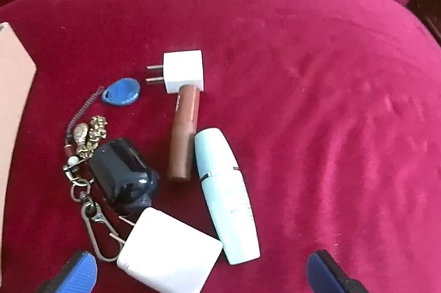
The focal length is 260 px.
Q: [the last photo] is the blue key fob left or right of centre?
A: left
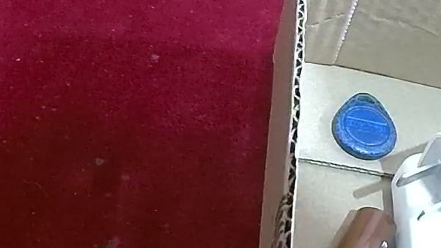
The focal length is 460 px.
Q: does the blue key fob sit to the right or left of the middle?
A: right
